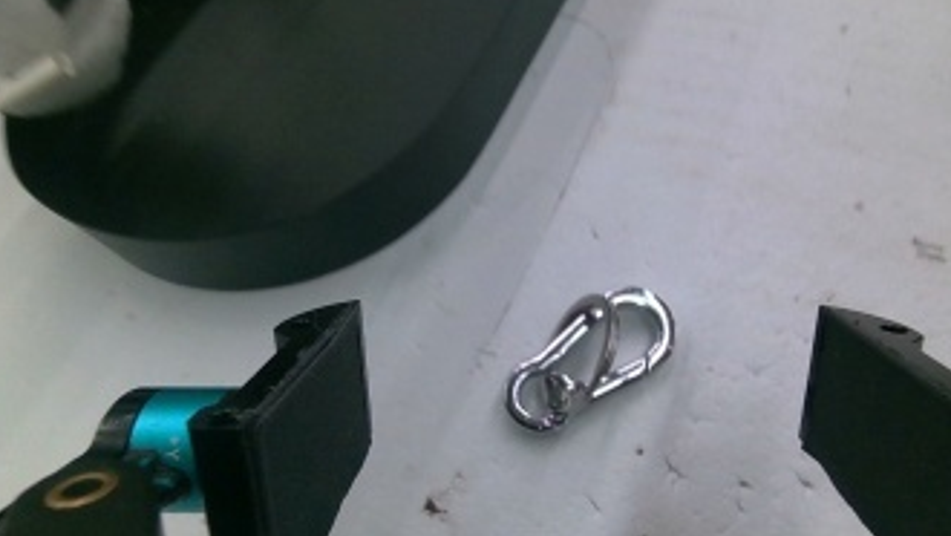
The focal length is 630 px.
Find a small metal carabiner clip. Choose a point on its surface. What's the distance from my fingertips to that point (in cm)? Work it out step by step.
Where the fingertips would meet: pixel (581, 345), depth ≈ 11.2 cm
Small metal carabiner clip: pixel (569, 393), depth ≈ 15.4 cm
Forward = object depth − fingertip depth = 15.4 − 11.2 = 4.2 cm
Right of the fingertips ≈ 0.1 cm
Down from the fingertips ≈ 1.4 cm
Total distance = √(forward² + right² + down²) = √(4.2² + 0.1² + 1.4²) = 4.4 cm
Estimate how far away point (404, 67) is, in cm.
21.3
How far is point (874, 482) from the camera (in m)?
0.09
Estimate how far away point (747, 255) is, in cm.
17.2
